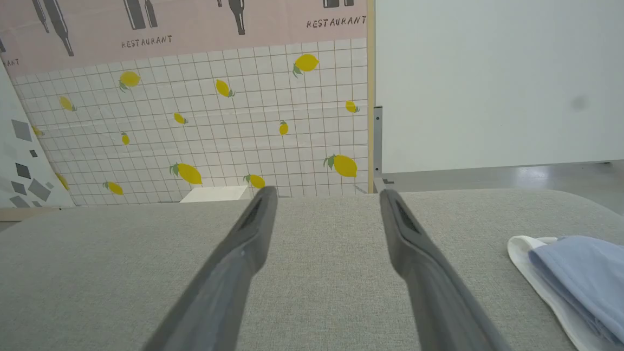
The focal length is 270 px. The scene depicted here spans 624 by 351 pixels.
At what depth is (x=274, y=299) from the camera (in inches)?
10.70

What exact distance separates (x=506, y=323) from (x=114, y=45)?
114.8 cm

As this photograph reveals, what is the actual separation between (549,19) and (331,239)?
3.628 feet

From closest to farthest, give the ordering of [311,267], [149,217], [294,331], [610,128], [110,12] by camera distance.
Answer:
[294,331] → [311,267] → [149,217] → [110,12] → [610,128]

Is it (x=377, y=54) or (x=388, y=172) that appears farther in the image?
(x=388, y=172)

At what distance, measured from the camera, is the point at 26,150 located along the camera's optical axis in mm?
1045

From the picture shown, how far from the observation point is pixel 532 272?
26.9cm

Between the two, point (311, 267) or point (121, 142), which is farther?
point (121, 142)

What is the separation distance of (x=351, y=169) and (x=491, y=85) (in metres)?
0.599

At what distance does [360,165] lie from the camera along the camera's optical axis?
3.135 feet

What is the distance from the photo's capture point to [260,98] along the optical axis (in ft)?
2.901

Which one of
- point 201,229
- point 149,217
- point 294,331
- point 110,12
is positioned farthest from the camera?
point 110,12

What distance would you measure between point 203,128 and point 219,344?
975 millimetres

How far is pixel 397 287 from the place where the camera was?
0.881ft

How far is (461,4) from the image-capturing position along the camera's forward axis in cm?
84.8

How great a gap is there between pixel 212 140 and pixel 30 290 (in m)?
0.698

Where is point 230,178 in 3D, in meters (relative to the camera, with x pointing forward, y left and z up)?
(1.025, 0.307, -0.012)

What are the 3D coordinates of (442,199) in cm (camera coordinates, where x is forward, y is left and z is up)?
(42.9, -21.3, -3.8)

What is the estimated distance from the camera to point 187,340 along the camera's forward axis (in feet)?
0.187

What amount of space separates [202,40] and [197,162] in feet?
1.384

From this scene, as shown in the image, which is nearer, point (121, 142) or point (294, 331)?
point (294, 331)

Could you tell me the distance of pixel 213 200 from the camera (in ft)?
3.143

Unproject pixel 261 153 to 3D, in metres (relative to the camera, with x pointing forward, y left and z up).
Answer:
(0.970, 0.181, 0.079)
